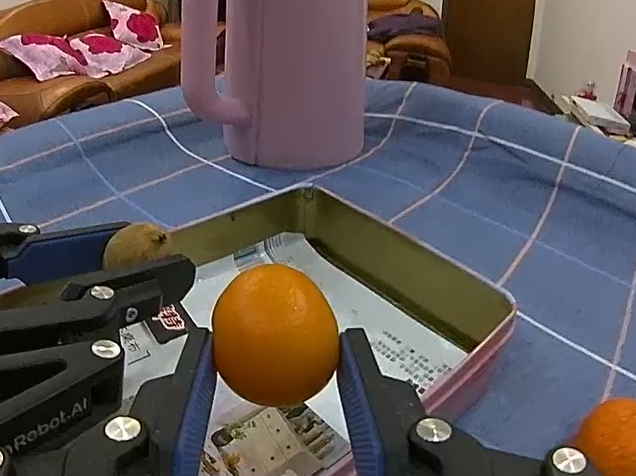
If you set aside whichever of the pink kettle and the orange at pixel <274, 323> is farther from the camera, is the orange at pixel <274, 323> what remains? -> yes
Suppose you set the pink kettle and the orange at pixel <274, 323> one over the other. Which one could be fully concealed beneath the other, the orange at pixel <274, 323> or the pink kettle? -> the orange
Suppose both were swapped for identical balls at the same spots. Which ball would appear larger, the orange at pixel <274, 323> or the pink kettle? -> the orange
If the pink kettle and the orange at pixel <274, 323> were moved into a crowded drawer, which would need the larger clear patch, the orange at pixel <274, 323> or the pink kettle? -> the pink kettle
